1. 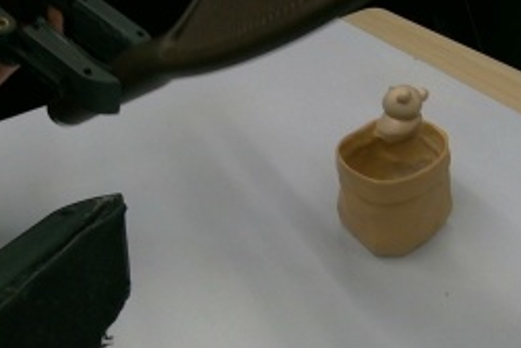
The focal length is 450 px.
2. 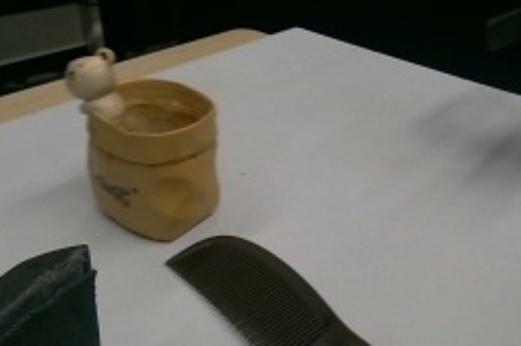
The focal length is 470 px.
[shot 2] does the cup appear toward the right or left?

left

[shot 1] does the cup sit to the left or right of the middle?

right

